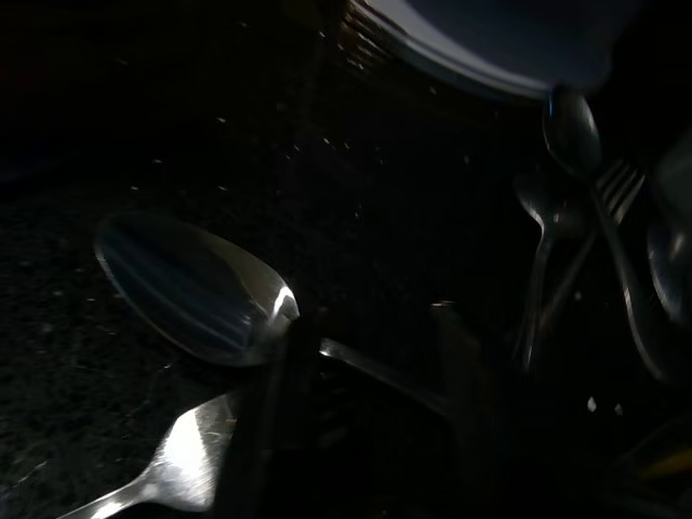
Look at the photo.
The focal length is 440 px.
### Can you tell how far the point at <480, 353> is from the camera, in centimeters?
Somewhere near 7.9 centimeters.

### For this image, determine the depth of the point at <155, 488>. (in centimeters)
About 8.6 centimeters from the camera.

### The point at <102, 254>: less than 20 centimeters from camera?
yep

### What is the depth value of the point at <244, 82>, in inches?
Close to 8.5 inches.

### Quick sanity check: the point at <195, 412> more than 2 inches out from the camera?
yep

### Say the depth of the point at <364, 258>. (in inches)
Looks like 6.4 inches.

